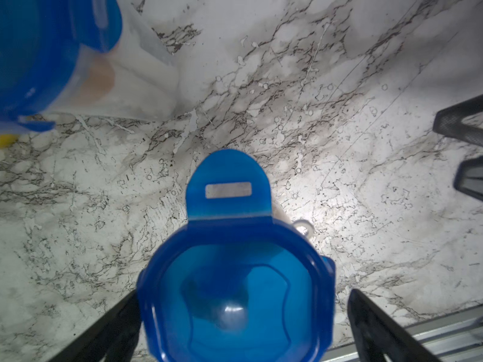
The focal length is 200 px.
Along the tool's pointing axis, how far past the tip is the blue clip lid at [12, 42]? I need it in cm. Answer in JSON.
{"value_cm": 1.6}
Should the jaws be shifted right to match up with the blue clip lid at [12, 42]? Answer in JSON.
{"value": false}
